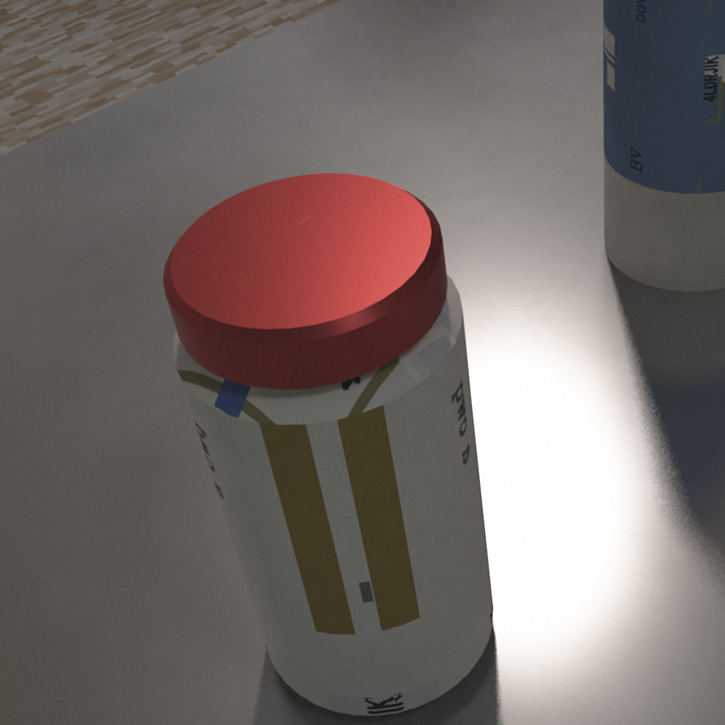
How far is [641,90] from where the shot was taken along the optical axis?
35.9 centimetres

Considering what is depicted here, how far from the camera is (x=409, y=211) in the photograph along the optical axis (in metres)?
0.234

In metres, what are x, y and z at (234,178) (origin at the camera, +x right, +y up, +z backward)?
(-0.055, 0.079, -0.498)

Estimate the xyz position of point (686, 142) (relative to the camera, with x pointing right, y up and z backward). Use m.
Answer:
(0.101, 0.069, -0.362)

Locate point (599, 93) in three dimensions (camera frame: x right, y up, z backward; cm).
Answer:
(10.4, 11.9, -51.0)

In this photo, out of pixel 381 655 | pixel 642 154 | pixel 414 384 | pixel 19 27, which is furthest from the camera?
pixel 19 27

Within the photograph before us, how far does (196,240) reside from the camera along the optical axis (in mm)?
236

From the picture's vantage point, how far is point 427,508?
0.245 metres

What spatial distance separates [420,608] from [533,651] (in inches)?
2.04

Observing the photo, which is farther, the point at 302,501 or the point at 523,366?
the point at 523,366

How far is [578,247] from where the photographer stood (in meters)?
0.427

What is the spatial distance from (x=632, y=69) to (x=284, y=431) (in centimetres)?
19.7

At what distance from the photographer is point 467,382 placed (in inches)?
9.72

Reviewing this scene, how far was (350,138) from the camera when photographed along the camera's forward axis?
511 millimetres

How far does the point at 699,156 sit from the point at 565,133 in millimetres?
130

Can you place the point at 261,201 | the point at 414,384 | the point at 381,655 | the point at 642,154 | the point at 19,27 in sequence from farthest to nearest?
the point at 19,27
the point at 642,154
the point at 381,655
the point at 261,201
the point at 414,384

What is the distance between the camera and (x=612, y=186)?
0.397 meters

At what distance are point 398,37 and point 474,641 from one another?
374 millimetres

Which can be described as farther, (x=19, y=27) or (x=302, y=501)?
(x=19, y=27)

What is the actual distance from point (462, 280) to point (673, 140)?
0.307 ft

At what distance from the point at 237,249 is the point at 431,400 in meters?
0.049

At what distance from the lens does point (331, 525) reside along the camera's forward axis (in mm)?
239

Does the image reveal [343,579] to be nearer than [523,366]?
Yes
